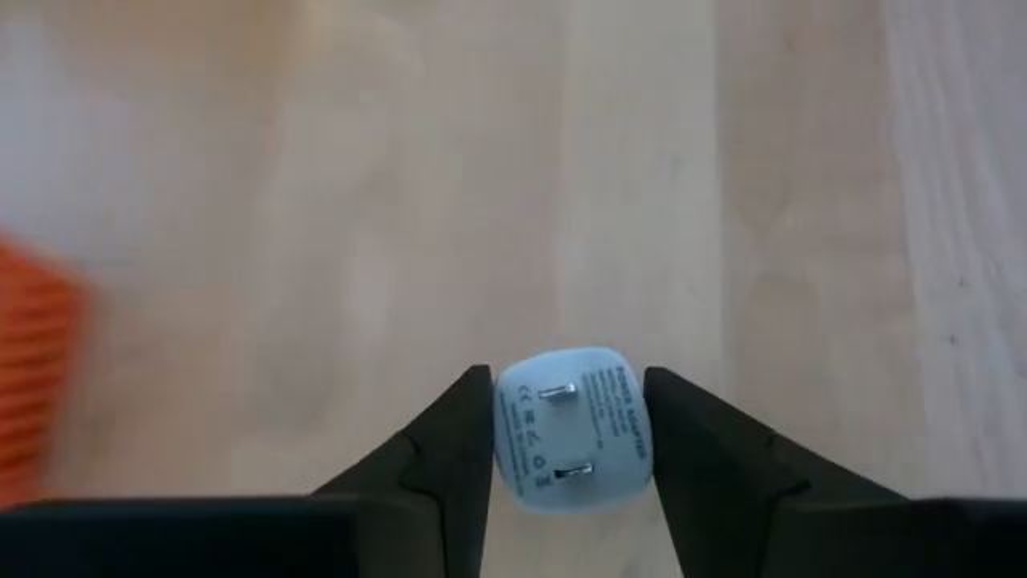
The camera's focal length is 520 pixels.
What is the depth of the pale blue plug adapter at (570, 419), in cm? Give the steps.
Real size ≈ 2.8 cm
Endpoints: (563, 351), (580, 511)
Apparent size = √((580 − 563)² + (511 − 351)²) = 161 px
Depth = focal length × real size / apparent size = 520 × 2.8 / 161 = 9.0 cm
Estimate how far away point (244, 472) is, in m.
0.146
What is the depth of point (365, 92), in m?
0.170
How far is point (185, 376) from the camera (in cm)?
15.5
